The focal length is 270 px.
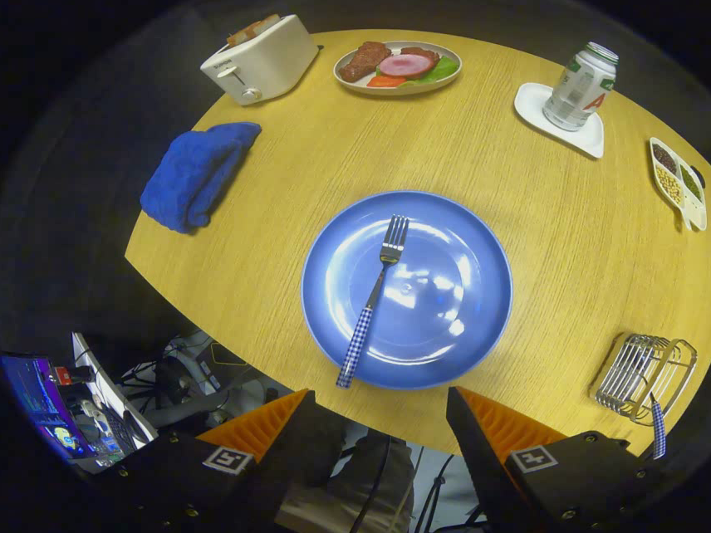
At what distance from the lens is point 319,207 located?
317 millimetres

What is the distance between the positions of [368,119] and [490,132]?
165 mm

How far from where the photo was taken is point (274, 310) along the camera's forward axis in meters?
0.307

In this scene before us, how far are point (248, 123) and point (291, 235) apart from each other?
250 mm

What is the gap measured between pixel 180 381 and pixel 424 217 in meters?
1.332

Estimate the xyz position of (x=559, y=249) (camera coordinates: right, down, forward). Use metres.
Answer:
(0.217, -0.027, 0.234)

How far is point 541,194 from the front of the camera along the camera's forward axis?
0.250 m

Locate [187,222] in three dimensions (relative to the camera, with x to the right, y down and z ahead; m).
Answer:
(-0.248, -0.078, 0.341)

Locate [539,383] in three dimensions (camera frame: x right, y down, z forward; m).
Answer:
(0.193, 0.141, 0.214)

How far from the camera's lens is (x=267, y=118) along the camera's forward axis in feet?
1.257

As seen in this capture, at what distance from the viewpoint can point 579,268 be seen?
0.223m

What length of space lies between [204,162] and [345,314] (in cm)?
30.0

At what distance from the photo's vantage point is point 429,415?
0.240 metres

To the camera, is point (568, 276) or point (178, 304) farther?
point (178, 304)

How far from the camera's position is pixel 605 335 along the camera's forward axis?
0.199 m

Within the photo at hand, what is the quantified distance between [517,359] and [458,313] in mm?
88

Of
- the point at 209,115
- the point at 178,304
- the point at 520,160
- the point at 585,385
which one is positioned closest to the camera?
the point at 585,385

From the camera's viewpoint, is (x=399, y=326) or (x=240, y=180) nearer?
(x=399, y=326)

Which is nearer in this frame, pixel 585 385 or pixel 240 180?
pixel 585 385

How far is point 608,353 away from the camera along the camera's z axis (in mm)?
193

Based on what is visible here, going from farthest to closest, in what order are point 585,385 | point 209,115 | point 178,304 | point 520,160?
point 209,115
point 178,304
point 520,160
point 585,385

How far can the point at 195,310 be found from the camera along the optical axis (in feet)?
1.134

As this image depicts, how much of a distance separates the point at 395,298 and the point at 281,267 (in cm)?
14.1
